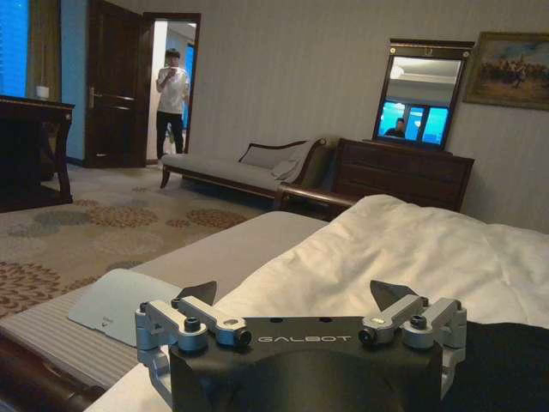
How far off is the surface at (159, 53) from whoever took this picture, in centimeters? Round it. 463 centimeters.
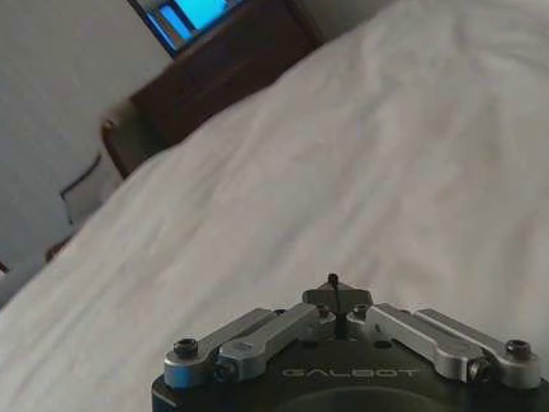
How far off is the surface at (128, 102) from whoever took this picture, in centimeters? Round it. 309 centimeters.
